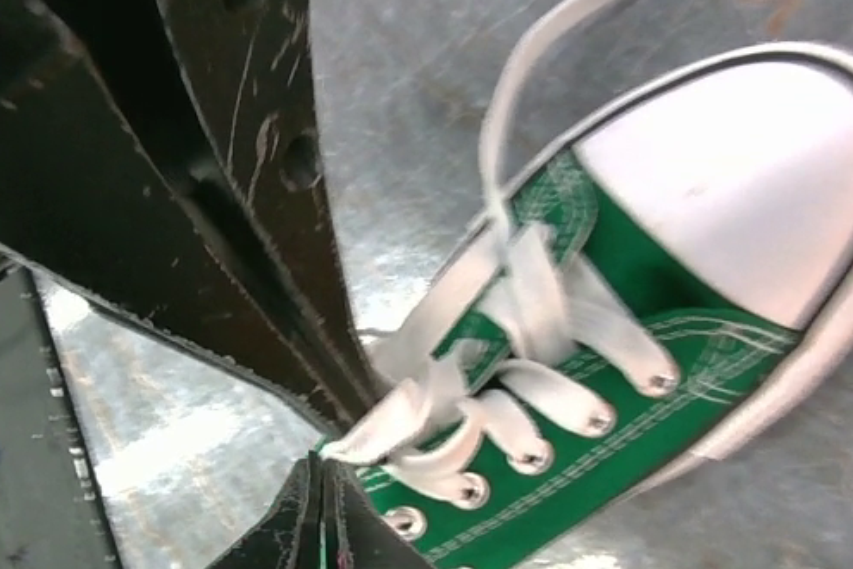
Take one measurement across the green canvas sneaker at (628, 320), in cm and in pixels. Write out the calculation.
Physical size: about 14.4 cm
Endpoints: (509, 567), (761, 47)
Apparent size = sqrt((761 - 509)^2 + (567 - 47)^2) = 578 px
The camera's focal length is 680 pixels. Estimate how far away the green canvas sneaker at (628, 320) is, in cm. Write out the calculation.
Depth = focal length * physical size / apparent size = 680 * 14.4 / 578 = 16.9 cm
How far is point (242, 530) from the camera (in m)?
0.279
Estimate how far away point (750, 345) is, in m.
0.152
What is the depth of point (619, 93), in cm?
20.2
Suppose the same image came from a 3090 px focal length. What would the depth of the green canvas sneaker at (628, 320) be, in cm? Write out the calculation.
Depth = focal length * physical size / apparent size = 3090 * 14.4 / 578 = 77.0 cm
